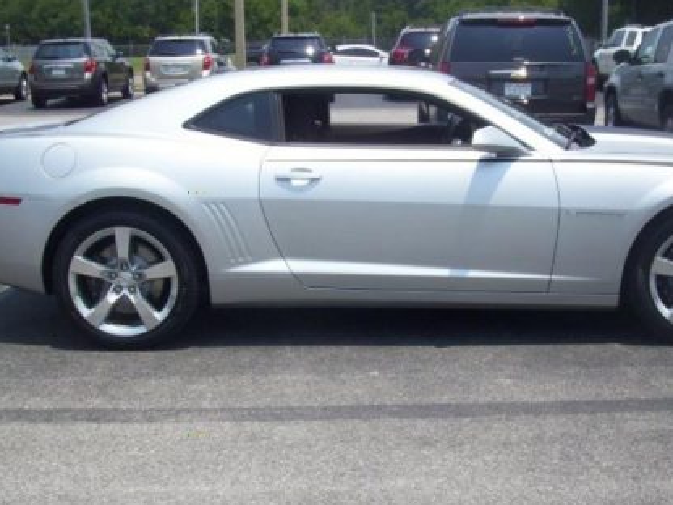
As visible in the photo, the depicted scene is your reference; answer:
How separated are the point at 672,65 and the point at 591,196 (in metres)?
8.21

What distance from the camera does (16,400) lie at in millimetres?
5171

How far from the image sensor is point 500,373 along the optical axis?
540 centimetres

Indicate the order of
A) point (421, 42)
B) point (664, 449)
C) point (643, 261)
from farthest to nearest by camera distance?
point (421, 42)
point (643, 261)
point (664, 449)

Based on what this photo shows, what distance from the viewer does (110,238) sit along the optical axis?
594 cm

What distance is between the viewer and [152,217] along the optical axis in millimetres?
5908

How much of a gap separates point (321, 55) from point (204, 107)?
90.9ft

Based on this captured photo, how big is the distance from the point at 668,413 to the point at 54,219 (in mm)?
3281

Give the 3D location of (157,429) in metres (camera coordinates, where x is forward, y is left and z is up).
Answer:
(4.75, 0.76, -0.75)

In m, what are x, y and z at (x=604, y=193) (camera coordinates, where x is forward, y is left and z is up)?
(5.75, -1.39, 0.31)

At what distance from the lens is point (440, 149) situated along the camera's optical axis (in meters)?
5.91

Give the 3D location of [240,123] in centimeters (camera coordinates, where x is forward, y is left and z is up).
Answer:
(601, 52, 69)

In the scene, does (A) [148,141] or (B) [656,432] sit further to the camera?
(A) [148,141]

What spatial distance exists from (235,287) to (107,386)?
2.91ft

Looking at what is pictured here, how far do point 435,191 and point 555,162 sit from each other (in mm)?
652

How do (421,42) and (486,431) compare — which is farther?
(421,42)

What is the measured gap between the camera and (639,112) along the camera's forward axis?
48.2ft

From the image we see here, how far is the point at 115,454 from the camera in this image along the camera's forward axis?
4483 mm

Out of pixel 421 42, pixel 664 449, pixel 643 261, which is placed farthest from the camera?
pixel 421 42

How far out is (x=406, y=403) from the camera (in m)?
4.99

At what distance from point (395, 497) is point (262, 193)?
7.40 ft

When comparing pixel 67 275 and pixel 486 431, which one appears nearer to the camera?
pixel 486 431

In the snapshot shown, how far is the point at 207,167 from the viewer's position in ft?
19.2
